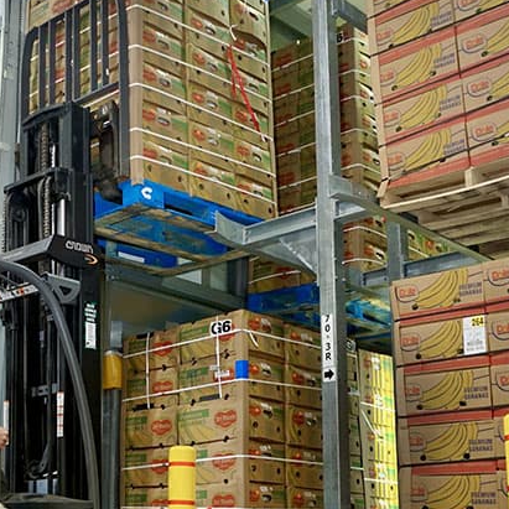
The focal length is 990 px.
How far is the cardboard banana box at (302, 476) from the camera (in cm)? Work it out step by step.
Endpoints: (286, 476), (322, 476)
Real size ≈ 25.7 cm
Apparent size = 322 - 286 = 36 px
Distance = focal length · real size / apparent size = 990 · 25.7 / 36 = 706.8 cm
